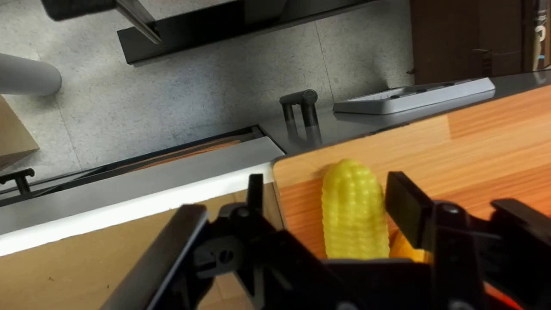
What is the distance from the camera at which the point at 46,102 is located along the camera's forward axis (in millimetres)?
745

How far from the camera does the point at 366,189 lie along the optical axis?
15.9cm

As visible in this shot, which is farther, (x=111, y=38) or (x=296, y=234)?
(x=111, y=38)

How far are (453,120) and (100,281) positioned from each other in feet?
1.003

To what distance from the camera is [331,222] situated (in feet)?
0.548

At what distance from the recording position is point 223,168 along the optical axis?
275 mm

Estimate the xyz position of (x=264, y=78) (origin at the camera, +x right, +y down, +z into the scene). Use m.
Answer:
(-0.028, -0.191, 0.775)

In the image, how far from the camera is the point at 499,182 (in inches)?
7.94

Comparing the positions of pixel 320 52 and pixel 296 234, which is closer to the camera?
pixel 296 234

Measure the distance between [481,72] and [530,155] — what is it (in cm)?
34.6

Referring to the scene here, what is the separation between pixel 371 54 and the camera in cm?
76.7

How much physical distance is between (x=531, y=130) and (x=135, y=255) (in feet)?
1.022

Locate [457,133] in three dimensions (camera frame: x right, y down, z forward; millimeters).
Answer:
(110, -14, 191)

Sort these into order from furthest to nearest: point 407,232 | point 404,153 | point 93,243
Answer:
point 93,243 > point 404,153 > point 407,232

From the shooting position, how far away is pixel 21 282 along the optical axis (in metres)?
0.272

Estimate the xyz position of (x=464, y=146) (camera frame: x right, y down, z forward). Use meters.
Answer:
(0.115, -0.006, 0.194)

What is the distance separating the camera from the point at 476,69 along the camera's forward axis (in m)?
0.498

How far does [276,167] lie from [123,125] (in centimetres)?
69.9

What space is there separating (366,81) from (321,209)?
2.158 ft

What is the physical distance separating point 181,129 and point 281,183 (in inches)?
25.69

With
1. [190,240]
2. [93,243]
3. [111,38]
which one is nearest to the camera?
[190,240]

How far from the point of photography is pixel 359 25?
755mm
